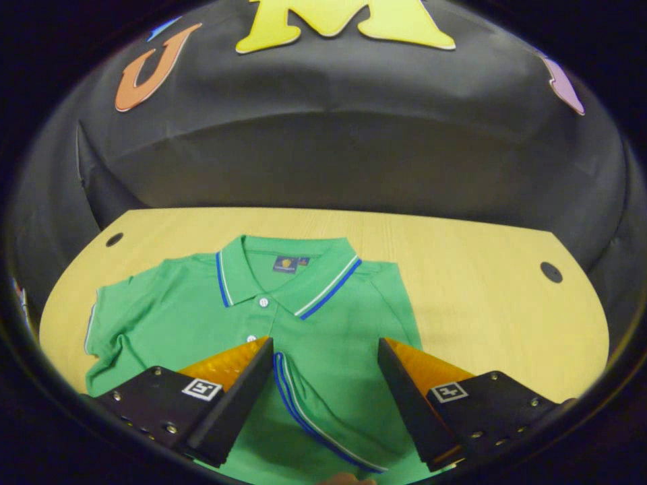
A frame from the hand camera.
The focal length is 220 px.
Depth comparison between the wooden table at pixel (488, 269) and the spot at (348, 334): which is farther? the wooden table at pixel (488, 269)
